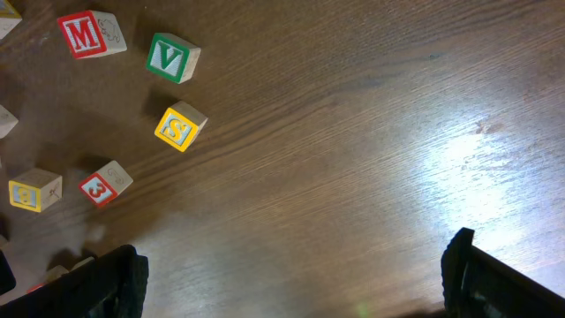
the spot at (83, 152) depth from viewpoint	29.7 cm
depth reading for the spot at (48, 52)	25.8 cm
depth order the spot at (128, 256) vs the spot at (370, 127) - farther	the spot at (370, 127)
